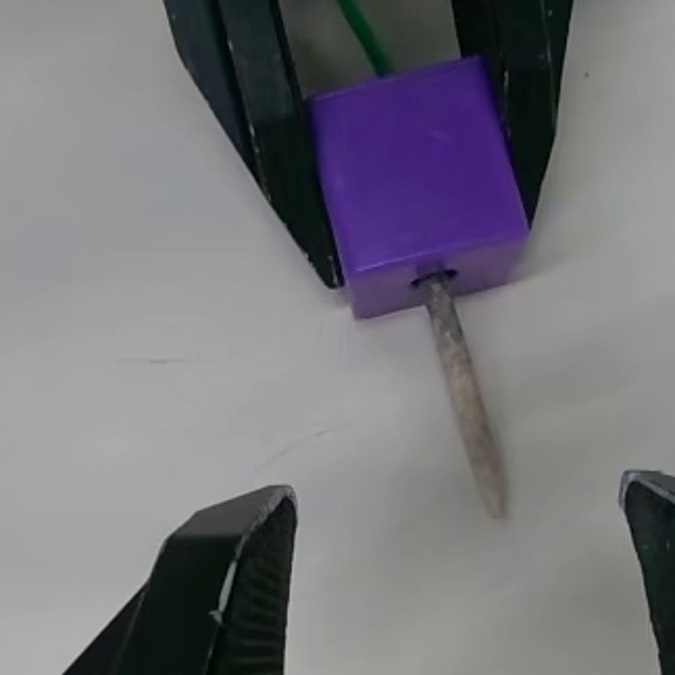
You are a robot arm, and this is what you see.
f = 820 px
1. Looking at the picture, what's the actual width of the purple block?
I'd estimate 2.9cm.
